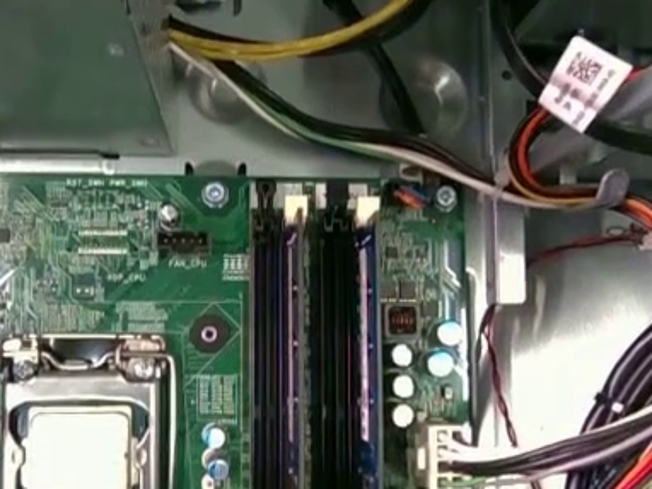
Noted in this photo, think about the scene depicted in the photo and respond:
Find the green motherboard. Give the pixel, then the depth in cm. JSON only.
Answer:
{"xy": [149, 276], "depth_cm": 20.4}

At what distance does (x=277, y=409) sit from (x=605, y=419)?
89mm

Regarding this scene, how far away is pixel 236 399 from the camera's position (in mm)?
201

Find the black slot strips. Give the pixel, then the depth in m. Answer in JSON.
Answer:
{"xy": [273, 379], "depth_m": 0.200}

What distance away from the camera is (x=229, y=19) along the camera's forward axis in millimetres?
234

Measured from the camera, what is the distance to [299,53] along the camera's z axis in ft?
0.63

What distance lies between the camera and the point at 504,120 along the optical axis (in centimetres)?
23.3

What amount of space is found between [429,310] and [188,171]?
0.09 metres

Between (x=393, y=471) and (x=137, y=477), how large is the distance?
0.250 feet

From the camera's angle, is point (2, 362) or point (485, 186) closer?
point (2, 362)

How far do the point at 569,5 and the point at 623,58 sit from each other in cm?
3.9

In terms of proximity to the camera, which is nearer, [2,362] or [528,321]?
[2,362]

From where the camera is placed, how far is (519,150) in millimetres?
199

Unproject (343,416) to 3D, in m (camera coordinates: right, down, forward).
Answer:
(0.005, 0.051, 0.197)

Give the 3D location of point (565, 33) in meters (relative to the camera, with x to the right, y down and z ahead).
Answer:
(0.076, -0.067, 0.230)

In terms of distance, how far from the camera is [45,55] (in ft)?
0.48

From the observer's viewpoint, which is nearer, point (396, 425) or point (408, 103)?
point (396, 425)

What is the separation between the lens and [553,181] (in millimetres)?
208

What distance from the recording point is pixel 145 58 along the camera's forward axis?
0.15 metres
